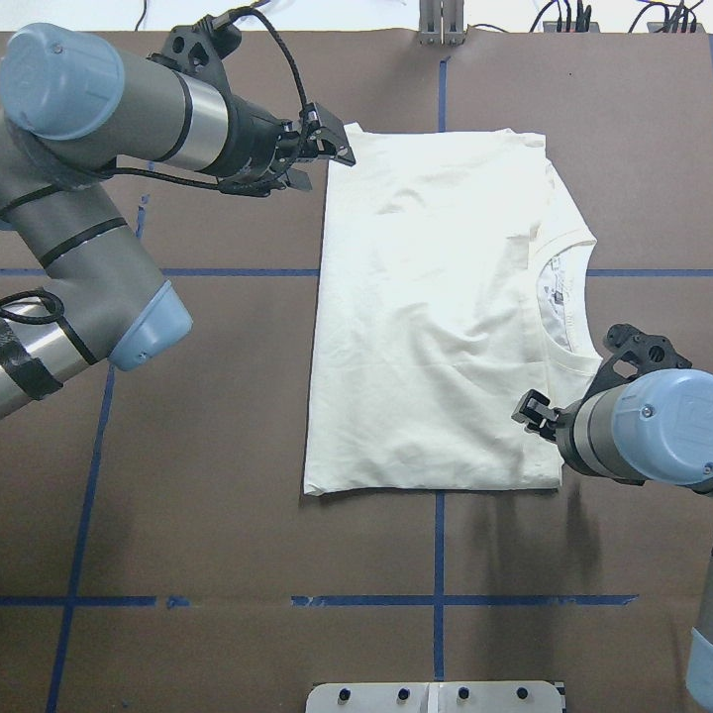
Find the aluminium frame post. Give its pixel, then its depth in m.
(441, 22), 0.990 m
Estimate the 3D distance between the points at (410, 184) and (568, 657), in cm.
60.6
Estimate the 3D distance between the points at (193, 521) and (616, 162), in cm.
71.5
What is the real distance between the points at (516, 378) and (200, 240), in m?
0.451
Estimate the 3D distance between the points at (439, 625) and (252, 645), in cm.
20.0
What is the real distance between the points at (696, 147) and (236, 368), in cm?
69.4
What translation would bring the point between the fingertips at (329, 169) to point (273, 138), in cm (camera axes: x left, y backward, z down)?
2.6, 13.0, 0.6
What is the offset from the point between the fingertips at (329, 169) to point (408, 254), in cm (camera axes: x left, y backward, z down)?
-7.8, -12.6, 7.6
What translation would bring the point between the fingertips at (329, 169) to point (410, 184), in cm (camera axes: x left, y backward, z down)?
-7.9, -15.7, -2.2
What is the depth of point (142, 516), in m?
0.788
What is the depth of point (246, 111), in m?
0.607
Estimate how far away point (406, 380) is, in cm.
82.9
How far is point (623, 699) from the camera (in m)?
0.723
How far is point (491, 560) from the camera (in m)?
0.768
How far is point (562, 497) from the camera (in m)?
0.797
